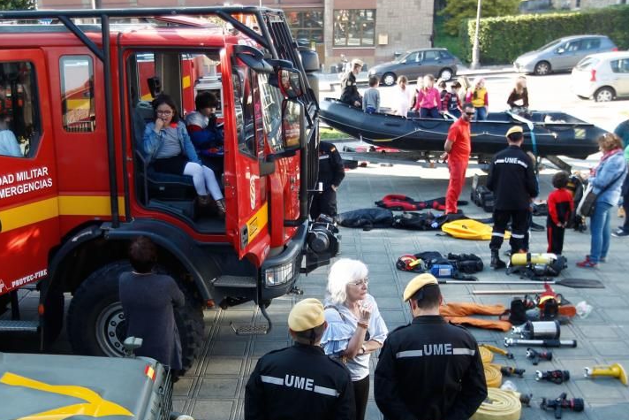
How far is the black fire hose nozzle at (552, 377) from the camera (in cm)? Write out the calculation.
Endpoints: (535, 376), (570, 376)
Actual span ≈ 30.2 cm
Span in the image = 570 - 535 = 35 px
Focal length ≈ 760 px
Depth = focal length * actual span / span in the image = 760 * 30.2 / 35 = 655.8 cm
